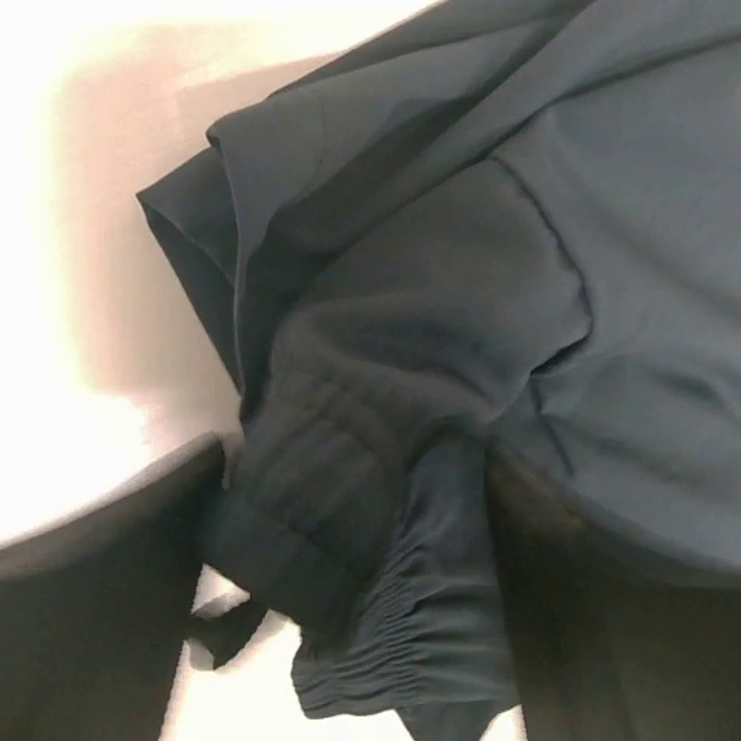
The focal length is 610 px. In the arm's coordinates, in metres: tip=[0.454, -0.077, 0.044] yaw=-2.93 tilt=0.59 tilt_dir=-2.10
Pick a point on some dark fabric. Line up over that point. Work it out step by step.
Dark fabric: at (544, 230)
Going straight down, the gripper lands at: (348, 444)
Error right in the image ≈ 0.053 m
Error up in the image ≈ 0.047 m
Image right, in the arm's axes = (cos(yaw), sin(yaw)) = (cos(-2.93), sin(-2.93)) = (-0.978, -0.210)
Image up, in the arm's axes = (-sin(yaw), cos(yaw)) = (0.210, -0.978)
Move = error right × image right + error up × image up = 0.053 × (-0.978, -0.210) + 0.047 × (0.210, -0.978) = (-0.042, -0.057) m
New position = tip + move = (0.454, -0.077) + (-0.042, -0.057) = (0.412, -0.134) m
Length of the move = √((-0.042)² + (-0.057)²) = 0.071 m
Lined up before moving (within 0.02 m)? 0.071 ≥ 0.02, so no
